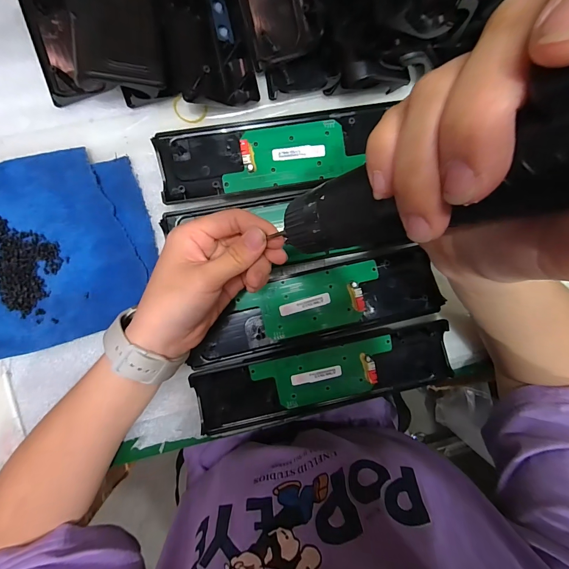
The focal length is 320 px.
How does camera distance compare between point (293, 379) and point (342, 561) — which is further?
point (293, 379)

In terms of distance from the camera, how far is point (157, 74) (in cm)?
26.7

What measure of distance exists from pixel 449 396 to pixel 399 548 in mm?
982

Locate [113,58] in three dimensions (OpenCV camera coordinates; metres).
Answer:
(-0.137, -0.181, 0.257)

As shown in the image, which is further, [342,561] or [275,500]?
[275,500]

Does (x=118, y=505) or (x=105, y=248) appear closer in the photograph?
(x=105, y=248)

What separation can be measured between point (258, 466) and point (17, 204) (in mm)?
322

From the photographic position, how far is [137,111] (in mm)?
297

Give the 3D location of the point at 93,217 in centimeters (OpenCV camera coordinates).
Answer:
(-17.5, -6.1, 29.3)

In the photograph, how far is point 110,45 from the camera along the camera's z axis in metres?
0.256

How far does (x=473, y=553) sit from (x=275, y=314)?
0.705 ft

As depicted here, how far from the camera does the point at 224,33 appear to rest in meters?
0.292

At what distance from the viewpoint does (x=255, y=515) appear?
24.6cm

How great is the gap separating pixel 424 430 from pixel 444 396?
179mm

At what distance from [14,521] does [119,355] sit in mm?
153

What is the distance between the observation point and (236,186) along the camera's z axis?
29.8 centimetres

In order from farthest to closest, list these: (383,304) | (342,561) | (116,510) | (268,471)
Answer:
1. (116,510)
2. (383,304)
3. (268,471)
4. (342,561)

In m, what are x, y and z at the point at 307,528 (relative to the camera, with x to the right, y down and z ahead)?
(0.017, 0.176, 0.230)

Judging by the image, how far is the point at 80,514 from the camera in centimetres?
26.9

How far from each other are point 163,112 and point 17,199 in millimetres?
152

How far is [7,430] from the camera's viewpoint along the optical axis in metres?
0.299

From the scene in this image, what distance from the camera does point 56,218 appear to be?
0.293 meters

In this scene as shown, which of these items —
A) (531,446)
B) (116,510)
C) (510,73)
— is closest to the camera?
(510,73)
